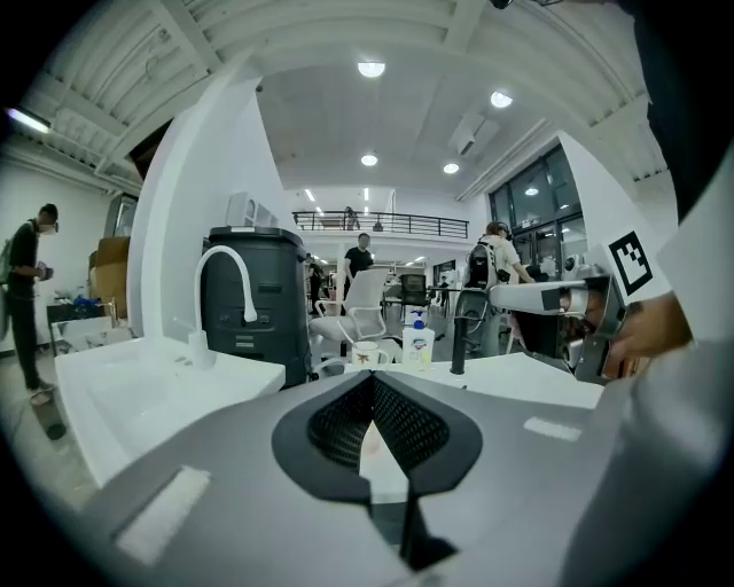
The point at (415, 204) or the point at (410, 284): which one is nearer the camera?

The point at (410, 284)

Nearer to camera: the point at (447, 245), or the point at (271, 221)?

The point at (271, 221)

Could you estimate how far the point at (280, 244) is from the camera, in m?

Approximately 0.85m

The point at (457, 192) and the point at (482, 174): which of them is farther from the lens?

The point at (457, 192)

Give me the direct distance from the point at (457, 192) to the point at (410, 284). Answer in m.

Approximately 5.71m

